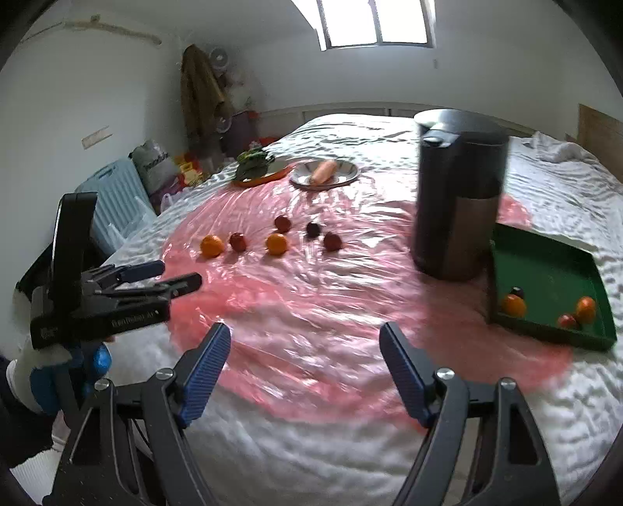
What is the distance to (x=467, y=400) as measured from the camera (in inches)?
2.20

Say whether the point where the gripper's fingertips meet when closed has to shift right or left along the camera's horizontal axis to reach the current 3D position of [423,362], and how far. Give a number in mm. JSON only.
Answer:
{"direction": "right", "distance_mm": 47}

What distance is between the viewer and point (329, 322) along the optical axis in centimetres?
27.2

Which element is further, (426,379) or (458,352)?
(458,352)

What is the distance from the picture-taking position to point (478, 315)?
25.1 centimetres

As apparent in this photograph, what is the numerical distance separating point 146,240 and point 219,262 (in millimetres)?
290

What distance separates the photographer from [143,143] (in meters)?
1.369

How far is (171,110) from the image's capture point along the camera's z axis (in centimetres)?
149.5

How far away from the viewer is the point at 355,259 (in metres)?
0.360

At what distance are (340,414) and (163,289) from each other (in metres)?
0.190

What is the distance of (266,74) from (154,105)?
1.083 meters

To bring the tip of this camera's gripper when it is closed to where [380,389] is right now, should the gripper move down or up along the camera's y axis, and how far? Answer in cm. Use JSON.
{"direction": "down", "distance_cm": 8.7}

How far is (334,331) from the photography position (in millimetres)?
261

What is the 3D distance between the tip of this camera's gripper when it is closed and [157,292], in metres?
0.126

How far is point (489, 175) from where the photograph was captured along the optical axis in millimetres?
200

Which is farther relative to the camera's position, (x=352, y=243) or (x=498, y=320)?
(x=352, y=243)

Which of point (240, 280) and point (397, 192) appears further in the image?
point (397, 192)

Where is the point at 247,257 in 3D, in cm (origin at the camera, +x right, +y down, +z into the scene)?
(-10.2, -0.6, 41.6)

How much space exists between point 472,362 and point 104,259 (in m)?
1.724

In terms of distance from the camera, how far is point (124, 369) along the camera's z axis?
0.794 feet

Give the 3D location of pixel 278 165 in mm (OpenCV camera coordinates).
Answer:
(-81, -296, 701)

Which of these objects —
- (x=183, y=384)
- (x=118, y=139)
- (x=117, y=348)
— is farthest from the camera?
(x=118, y=139)

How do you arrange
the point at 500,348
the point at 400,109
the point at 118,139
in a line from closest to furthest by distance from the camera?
1. the point at 500,348
2. the point at 118,139
3. the point at 400,109

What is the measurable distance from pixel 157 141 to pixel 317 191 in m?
1.725

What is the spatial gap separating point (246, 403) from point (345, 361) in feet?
0.364

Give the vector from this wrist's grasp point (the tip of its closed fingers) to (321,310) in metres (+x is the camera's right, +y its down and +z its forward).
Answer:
(0.018, 0.025, 0.159)

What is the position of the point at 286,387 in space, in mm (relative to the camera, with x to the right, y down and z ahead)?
(-18, 126, 213)
